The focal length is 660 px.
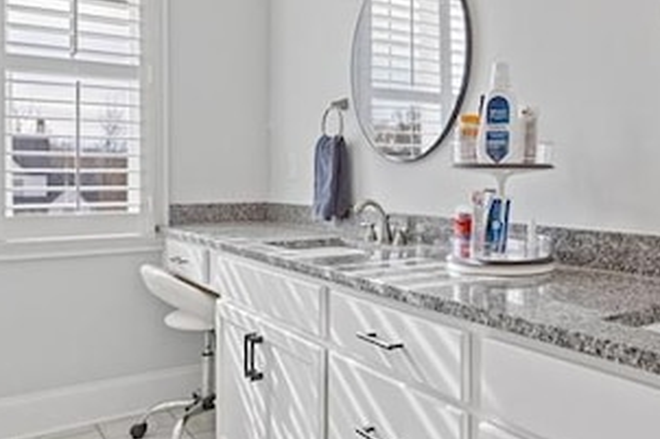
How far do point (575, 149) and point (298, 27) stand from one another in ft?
6.30

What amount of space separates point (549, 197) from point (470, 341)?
0.71 meters

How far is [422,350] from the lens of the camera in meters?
1.40

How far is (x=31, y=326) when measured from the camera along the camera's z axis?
10.6 ft

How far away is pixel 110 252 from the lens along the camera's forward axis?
332 centimetres

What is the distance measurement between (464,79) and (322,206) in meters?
0.97

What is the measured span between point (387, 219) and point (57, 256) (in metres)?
1.58

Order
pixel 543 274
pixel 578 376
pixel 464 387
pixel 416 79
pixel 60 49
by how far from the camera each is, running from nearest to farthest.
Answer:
pixel 578 376 < pixel 464 387 < pixel 543 274 < pixel 416 79 < pixel 60 49

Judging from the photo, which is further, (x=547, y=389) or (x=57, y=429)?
(x=57, y=429)

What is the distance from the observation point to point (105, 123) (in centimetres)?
326

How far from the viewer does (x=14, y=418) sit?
3192 millimetres

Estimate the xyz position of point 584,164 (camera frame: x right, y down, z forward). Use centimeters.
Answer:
(69, -15, 169)

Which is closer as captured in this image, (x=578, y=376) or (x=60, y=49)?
(x=578, y=376)

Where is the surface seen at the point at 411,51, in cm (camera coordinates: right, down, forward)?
(31, -62, 240)

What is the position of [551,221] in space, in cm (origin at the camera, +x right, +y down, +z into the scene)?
(63, 1, 181)

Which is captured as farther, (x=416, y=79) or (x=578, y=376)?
(x=416, y=79)

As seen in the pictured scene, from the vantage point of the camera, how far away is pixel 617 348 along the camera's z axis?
95 cm

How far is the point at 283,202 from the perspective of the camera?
137 inches

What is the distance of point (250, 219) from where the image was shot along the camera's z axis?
3.60 meters

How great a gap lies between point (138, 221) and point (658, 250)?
99.4 inches

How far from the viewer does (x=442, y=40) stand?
223 centimetres

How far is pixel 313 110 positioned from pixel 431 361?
1.98m

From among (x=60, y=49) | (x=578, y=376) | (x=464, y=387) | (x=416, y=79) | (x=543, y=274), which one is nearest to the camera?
(x=578, y=376)
